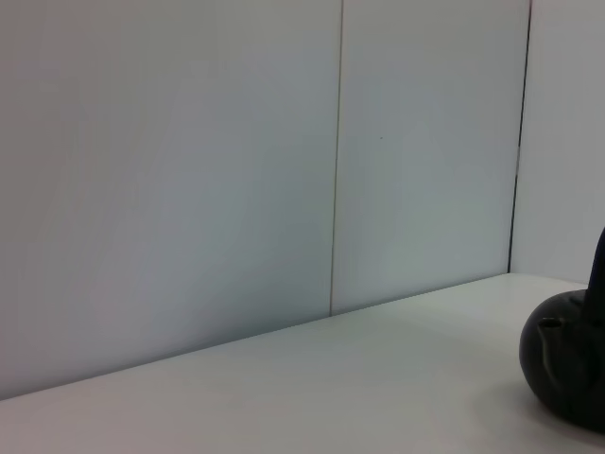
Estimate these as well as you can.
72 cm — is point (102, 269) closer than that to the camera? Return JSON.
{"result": true}

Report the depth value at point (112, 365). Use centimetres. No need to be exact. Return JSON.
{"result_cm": 52}

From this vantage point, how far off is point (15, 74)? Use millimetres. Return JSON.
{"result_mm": 433}

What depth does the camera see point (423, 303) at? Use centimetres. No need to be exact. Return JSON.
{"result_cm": 75}

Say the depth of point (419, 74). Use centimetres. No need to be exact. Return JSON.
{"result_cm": 73}

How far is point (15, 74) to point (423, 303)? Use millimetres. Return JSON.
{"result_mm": 537}

